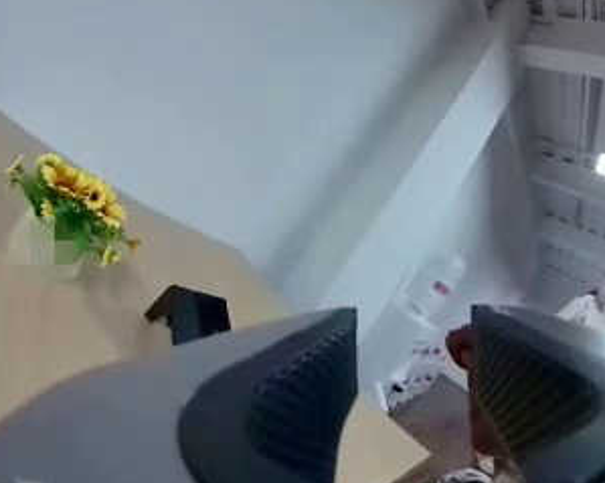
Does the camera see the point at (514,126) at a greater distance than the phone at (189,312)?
yes

